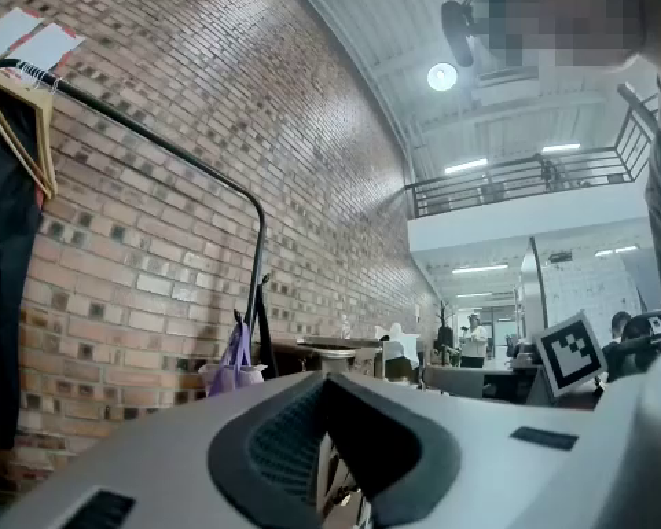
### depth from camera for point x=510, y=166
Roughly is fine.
323 centimetres

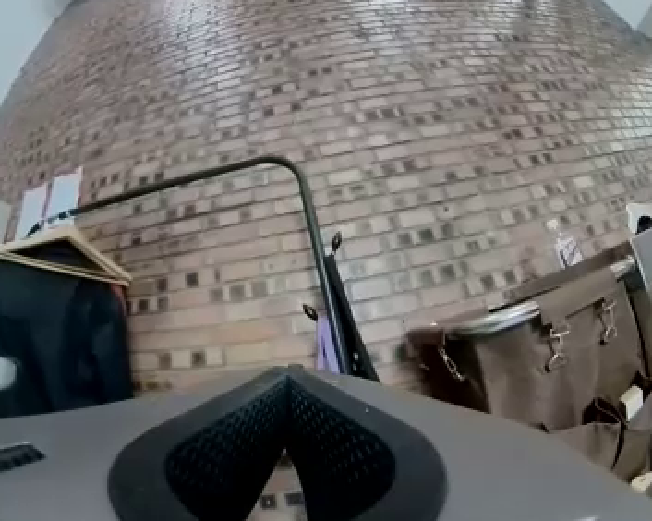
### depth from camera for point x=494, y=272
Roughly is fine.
83 centimetres

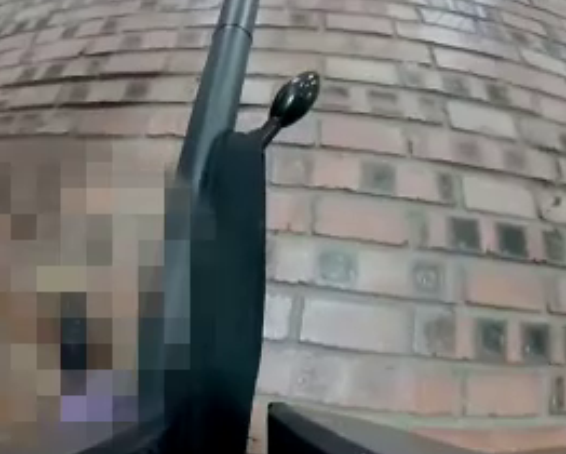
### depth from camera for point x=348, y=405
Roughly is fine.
32 centimetres

